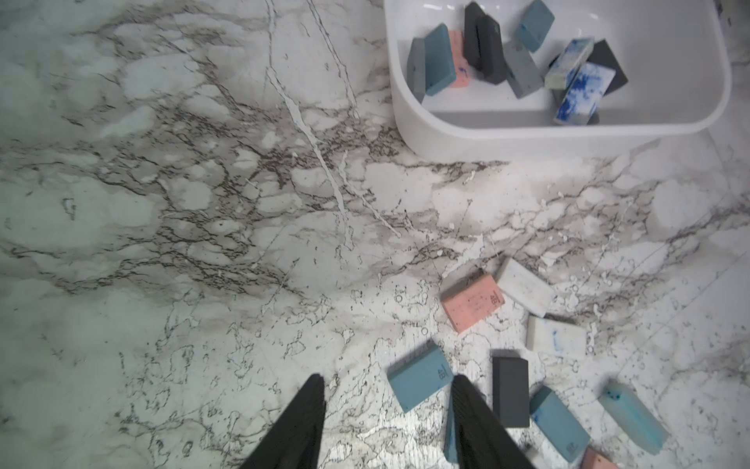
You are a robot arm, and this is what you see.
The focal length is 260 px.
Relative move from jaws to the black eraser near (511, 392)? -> 9.4 centimetres right, then 9.3 centimetres down, then 6.2 centimetres forward.
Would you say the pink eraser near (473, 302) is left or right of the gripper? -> Right.
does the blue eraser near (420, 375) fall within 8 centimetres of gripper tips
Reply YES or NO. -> NO.
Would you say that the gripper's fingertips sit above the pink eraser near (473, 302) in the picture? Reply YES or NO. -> NO.
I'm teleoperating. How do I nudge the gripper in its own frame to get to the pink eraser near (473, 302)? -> 6.7 centimetres right, then 4.1 centimetres down, then 9.3 centimetres forward.
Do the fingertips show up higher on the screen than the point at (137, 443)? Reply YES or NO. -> YES.
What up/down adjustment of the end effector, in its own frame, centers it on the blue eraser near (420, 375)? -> 7.8 centimetres down.
